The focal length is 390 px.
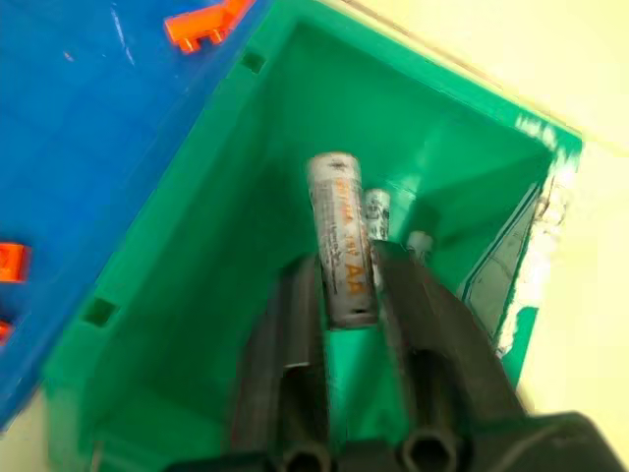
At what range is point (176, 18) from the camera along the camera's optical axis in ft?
0.637

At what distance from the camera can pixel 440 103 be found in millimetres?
141

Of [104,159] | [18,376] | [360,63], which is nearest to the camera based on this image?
[18,376]

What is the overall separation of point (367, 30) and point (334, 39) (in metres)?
0.013

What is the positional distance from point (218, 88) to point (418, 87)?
0.070m

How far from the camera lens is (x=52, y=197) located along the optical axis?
171mm

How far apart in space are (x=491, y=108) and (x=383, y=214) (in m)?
0.068

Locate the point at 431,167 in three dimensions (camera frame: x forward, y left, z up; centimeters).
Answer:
(17.7, -5.6, 3.1)

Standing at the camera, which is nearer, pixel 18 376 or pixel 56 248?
pixel 18 376

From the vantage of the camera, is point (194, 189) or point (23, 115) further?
point (23, 115)

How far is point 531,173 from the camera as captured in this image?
149mm

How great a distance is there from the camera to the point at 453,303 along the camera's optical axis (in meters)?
0.073

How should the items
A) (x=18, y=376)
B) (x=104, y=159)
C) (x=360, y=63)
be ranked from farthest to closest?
(x=104, y=159), (x=360, y=63), (x=18, y=376)

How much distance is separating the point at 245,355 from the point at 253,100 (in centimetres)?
8.7

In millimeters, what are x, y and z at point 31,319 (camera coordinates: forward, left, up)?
(108, 78, -23)

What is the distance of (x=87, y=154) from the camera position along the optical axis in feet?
0.585

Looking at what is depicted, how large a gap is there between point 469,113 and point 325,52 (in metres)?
0.057

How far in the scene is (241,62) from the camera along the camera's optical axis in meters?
0.123

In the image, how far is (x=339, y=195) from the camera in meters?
0.107

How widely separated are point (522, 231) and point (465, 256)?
3.1 centimetres

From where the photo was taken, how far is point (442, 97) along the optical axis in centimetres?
13.9

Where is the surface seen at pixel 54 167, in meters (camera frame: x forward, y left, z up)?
(0.173, 0.115, 0.031)
